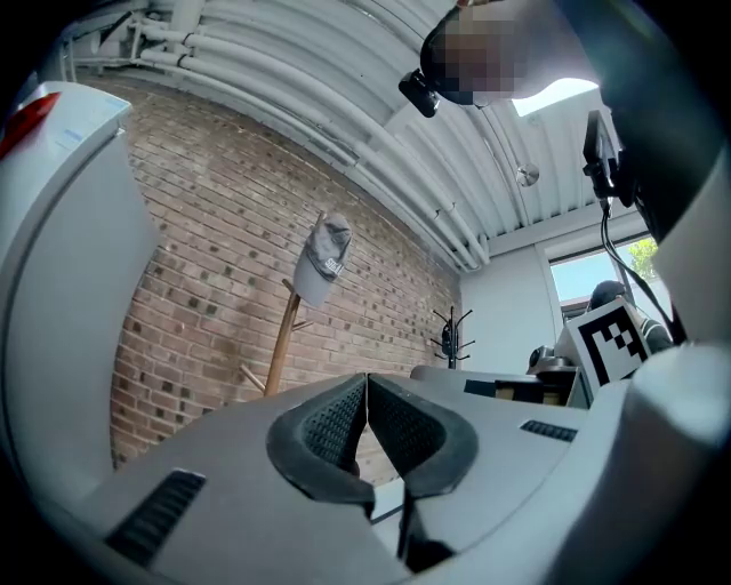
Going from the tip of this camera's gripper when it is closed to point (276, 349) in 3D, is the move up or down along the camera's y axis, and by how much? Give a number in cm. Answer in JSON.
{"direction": "down", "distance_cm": 9.5}

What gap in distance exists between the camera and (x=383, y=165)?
107.4cm

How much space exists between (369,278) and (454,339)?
2.548ft

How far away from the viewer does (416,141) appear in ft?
3.778

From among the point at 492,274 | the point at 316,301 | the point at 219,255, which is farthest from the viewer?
the point at 492,274

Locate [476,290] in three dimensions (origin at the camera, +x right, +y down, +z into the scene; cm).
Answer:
(152.5, -1.1, 210.7)

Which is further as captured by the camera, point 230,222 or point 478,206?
point 478,206

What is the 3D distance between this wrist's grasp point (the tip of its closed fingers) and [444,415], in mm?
57

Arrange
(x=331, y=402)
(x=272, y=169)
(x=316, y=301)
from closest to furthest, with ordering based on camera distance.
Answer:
(x=331, y=402)
(x=316, y=301)
(x=272, y=169)

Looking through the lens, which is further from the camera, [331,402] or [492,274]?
[492,274]

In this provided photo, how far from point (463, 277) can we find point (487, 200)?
44.07 inches

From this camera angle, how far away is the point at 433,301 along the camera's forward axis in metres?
1.670

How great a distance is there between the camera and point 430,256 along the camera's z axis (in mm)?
1841

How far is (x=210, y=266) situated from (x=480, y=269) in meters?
2.767

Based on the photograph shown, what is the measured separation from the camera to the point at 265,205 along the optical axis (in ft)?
2.560

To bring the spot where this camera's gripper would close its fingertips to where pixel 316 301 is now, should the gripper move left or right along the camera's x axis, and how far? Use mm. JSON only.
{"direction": "left", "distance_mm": 130}

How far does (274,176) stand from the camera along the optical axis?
0.835 m

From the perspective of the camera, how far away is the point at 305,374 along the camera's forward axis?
2.472 ft

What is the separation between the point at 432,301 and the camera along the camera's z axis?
5.420ft

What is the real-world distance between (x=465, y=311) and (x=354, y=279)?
1.819 m

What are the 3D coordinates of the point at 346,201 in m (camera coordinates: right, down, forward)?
(-0.133, -0.660, 1.174)

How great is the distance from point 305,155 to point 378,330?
1340 mm

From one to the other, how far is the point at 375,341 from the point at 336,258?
0.765 m

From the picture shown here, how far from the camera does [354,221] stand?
46.51 inches

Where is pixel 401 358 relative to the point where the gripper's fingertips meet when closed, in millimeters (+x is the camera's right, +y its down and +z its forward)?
(260, 435, 1090)

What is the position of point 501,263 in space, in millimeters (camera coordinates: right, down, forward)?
(1828, -378, 1930)

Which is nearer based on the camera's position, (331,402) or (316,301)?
(331,402)
